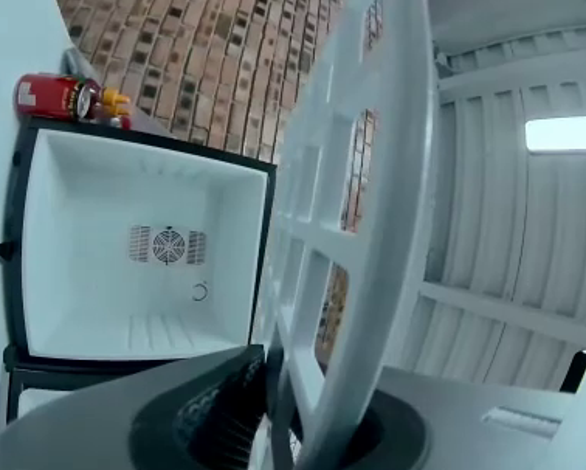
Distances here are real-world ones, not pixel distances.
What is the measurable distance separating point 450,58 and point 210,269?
253.4 cm

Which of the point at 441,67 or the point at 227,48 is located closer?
the point at 227,48

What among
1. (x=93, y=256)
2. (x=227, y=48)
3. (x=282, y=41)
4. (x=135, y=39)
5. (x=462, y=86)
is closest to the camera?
(x=93, y=256)

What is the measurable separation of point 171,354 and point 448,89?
2.307 meters

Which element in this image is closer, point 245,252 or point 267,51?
point 245,252

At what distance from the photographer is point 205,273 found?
600mm

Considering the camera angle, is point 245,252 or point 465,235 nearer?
point 245,252

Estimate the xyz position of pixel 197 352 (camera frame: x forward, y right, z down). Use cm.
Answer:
(40.0, -18.0, 23.0)

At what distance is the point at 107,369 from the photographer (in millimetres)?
291

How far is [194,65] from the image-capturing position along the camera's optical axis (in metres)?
0.626

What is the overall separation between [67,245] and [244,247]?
41.7cm

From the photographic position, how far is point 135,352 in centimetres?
34.3

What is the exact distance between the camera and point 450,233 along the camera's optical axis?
1667 millimetres

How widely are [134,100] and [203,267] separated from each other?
1.810 ft

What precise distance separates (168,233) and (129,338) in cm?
26.4

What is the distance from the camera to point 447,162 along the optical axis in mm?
1690

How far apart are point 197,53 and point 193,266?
699 mm

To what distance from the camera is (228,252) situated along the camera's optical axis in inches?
21.18

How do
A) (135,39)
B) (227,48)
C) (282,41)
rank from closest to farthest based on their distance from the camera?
(135,39), (227,48), (282,41)

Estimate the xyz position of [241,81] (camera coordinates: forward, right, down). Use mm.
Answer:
(720, -176, -545)

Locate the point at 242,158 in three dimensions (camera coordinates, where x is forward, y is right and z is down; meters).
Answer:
(0.424, -0.095, -0.145)

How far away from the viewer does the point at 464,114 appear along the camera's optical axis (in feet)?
5.136

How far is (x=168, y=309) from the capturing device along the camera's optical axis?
1.790 feet
